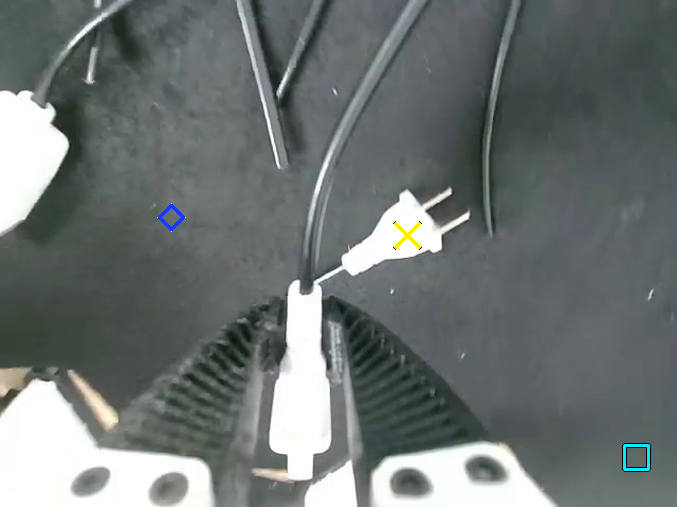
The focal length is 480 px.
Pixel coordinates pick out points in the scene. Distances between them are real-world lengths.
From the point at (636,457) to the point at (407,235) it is 0.189 metres.
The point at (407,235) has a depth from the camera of 0.182 metres.
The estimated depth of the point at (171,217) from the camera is 0.193 metres.
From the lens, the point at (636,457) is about 0.252 metres away.
